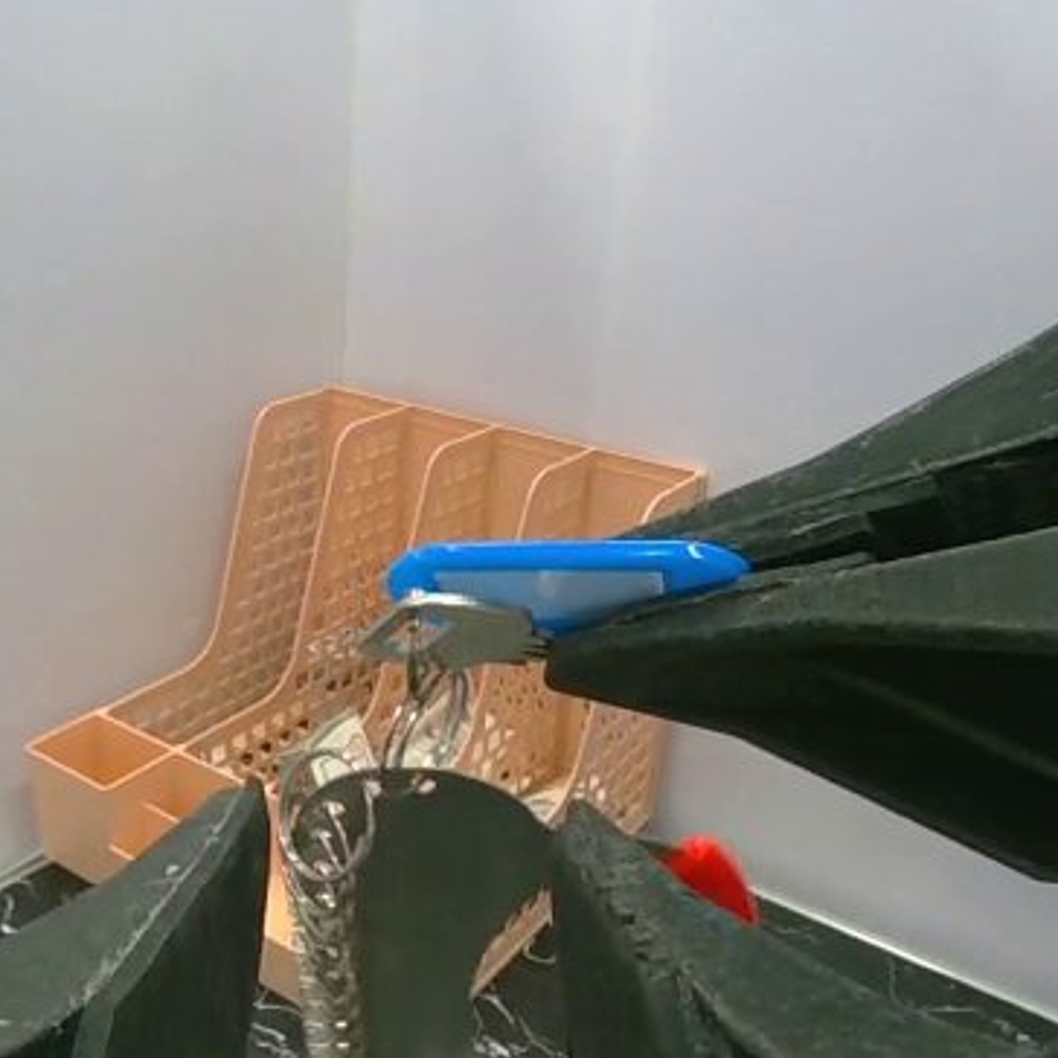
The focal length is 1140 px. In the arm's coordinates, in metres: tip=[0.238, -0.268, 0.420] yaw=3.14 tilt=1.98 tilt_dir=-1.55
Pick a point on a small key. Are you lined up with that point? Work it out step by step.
Small key: pixel (460, 632)
Going straight down, the gripper lands at: (402, 838)
Error right in the image ≈ 0.006 m
Error up in the image ≈ 0.015 m
Image right, in the arm's axes = (cos(yaw), sin(yaw)) = (cos(3.14), sin(3.14)) = (-1.000, 0.002)
Image up, in the arm's axes = (-sin(yaw), cos(yaw)) = (-0.002, -1.000)
Move = error right × image right + error up × image up = 0.006 × (-1.000, 0.002) + 0.015 × (-0.002, -1.000) = (-0.006, -0.015) m
Goal = tip + move = (0.238, -0.268) + (-0.006, -0.015) = (0.232, -0.283) m
Distance to move = √((-0.006)² + (-0.015)²) = 0.016 m
Lined up (within 0.02 m)? 0.016 < 0.02, so yes
